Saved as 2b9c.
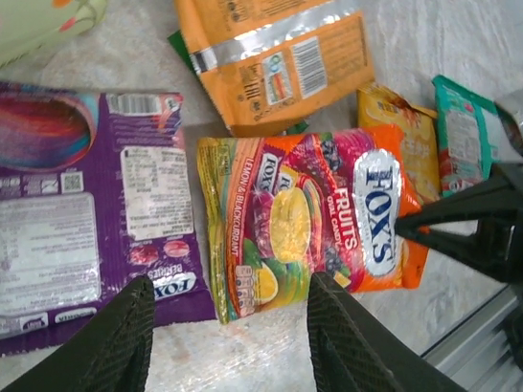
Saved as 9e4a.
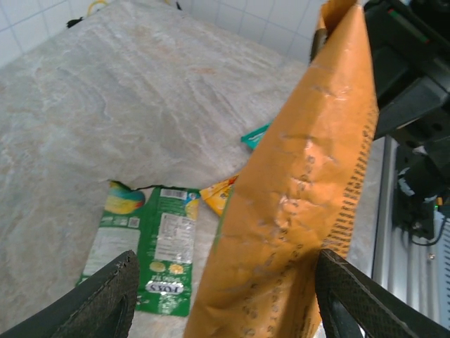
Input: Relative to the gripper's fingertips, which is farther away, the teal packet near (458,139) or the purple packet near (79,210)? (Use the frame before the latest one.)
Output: the teal packet
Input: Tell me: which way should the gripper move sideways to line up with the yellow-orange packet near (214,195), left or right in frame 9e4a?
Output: left
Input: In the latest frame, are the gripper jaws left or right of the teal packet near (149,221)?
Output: right
